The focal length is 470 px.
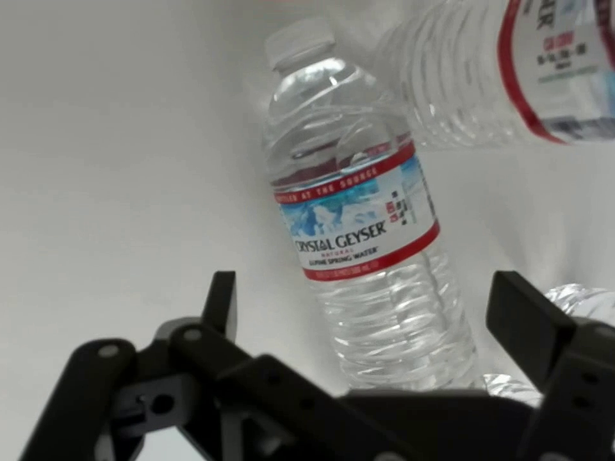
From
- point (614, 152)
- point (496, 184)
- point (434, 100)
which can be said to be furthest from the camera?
point (614, 152)

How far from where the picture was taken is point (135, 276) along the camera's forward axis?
21.5cm

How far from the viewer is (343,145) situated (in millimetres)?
178

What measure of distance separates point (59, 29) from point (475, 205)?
22.9 centimetres

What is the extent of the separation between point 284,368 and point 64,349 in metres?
0.158

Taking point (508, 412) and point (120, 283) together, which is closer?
point (508, 412)

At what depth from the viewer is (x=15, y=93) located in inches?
7.39

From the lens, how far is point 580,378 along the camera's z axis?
9.5 cm

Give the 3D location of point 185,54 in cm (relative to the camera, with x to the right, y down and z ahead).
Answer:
(-5.5, -8.0, 20.9)

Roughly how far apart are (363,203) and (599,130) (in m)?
0.076

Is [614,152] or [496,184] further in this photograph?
[614,152]

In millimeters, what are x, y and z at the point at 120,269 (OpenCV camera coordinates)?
(-87, 18, 212)

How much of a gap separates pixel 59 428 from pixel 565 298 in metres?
0.294

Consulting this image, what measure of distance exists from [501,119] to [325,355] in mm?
152

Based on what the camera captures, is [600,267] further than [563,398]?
Yes

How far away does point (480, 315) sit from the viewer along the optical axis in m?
0.290

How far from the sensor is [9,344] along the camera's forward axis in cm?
20.0

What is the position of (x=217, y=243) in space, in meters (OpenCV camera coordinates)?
(-0.044, 0.006, 0.227)

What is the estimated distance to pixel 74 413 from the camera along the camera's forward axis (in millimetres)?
85

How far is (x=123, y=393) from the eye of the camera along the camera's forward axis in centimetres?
9.6

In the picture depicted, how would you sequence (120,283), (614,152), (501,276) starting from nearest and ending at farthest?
(501,276) < (120,283) < (614,152)

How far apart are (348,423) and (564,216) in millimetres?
275

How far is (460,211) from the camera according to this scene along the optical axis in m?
0.275
